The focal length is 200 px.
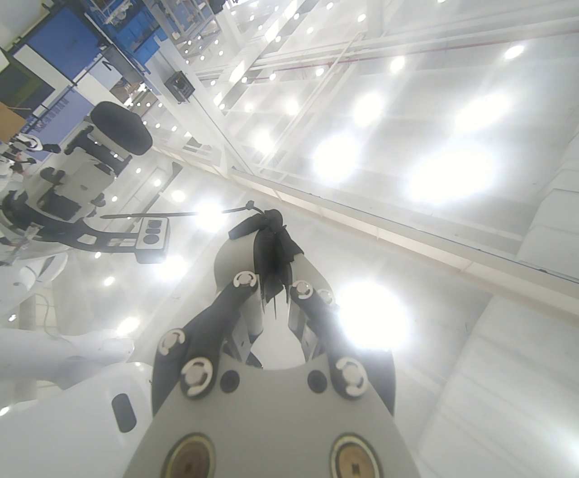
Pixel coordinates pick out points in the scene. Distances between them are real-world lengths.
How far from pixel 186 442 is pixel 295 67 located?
258.03 inches

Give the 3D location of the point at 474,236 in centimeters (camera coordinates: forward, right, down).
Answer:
(217.5, 211.1, -1.1)

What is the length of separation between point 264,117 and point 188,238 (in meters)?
3.535

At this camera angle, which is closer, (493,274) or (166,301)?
(493,274)

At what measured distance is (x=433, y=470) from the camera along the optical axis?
167.6 centimetres

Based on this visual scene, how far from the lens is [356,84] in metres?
4.049

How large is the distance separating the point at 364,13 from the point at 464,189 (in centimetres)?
444.3

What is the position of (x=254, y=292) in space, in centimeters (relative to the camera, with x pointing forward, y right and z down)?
(9.5, -1.1, 2.6)

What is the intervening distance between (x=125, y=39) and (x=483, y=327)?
4913 millimetres

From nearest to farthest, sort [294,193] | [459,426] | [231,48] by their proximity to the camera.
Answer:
[459,426] < [294,193] < [231,48]

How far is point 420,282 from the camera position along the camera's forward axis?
266.8 centimetres

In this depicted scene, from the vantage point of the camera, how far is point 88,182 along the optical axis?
8.45 inches

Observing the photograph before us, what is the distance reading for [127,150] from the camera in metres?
0.233

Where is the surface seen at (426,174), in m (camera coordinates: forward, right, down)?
(2.611, 1.919, -0.815)

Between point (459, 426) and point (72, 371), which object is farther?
point (459, 426)

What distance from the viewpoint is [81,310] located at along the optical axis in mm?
4740

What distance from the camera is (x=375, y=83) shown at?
3.847m

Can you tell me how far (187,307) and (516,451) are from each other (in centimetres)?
444.9

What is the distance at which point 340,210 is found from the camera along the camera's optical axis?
8.421 feet

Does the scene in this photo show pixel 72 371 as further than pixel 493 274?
No

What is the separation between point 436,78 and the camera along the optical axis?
3.340 m

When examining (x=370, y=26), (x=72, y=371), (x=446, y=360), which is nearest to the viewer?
(x=72, y=371)

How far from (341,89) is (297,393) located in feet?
17.384
